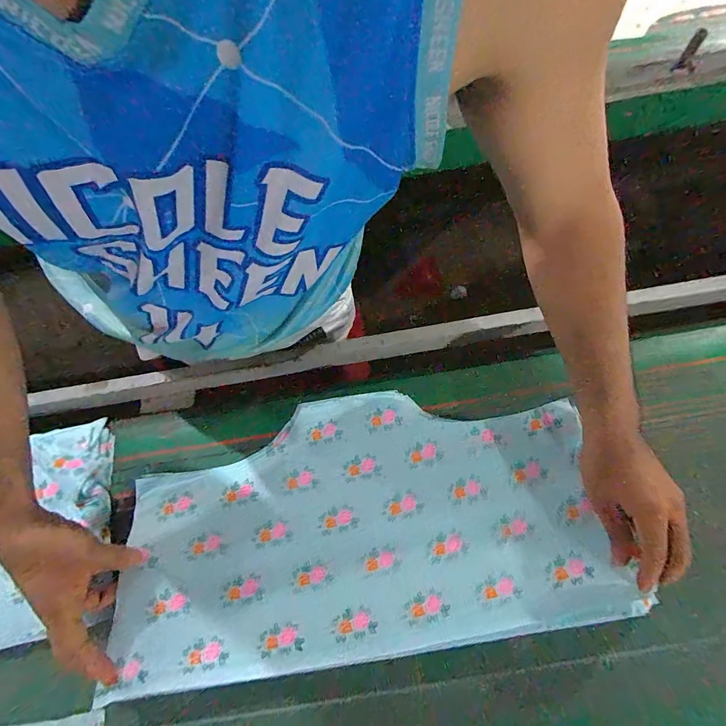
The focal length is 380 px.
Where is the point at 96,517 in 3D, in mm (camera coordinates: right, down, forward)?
(-318, 185, 472)

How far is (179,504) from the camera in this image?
18.49 inches

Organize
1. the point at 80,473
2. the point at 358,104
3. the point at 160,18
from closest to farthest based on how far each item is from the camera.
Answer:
the point at 160,18
the point at 358,104
the point at 80,473

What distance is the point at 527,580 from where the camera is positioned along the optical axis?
396 millimetres

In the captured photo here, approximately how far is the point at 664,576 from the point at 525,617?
136 millimetres

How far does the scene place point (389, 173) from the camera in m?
0.240

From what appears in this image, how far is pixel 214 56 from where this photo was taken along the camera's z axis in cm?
16.3

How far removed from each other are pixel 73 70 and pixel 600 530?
0.527 m

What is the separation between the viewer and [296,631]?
0.405m

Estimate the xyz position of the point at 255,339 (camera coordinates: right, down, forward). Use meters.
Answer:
(-0.119, -0.026, 0.432)

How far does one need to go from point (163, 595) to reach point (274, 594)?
0.389 feet

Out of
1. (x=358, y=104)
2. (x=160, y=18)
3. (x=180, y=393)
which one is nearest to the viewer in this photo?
(x=160, y=18)

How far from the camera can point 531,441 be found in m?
0.453

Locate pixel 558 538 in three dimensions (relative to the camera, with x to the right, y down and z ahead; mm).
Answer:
(211, 188, 406)

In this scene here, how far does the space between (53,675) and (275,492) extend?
0.301 m

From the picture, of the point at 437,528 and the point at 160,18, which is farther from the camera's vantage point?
the point at 437,528

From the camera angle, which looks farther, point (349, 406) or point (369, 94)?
point (349, 406)

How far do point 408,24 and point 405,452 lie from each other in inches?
15.25

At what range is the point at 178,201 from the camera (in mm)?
226

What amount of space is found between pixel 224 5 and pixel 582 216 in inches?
12.60

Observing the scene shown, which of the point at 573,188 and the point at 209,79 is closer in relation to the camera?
the point at 209,79

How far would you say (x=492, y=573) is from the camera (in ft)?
1.323

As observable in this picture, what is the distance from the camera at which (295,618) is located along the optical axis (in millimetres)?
410
